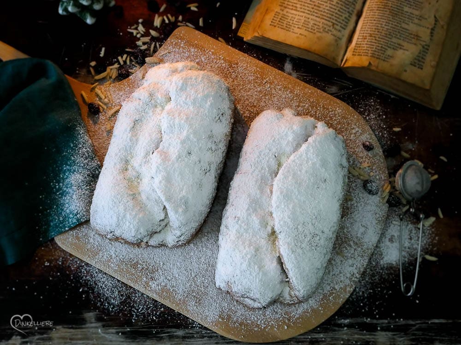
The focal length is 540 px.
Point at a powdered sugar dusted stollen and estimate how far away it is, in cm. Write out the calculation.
Position in the image: (281, 209)
Edge pixels: (258, 306), (304, 117)
Size in the image = √((304 − 258)² + (306 − 117)²) = 195 px
Physical size ≈ 22.5 cm
Depth = focal length × physical size ÷ size in the image = 540 × 22.5 ÷ 195 = 62.3 cm
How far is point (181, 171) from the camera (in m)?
0.629
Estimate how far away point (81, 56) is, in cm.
74.0
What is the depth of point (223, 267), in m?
0.634
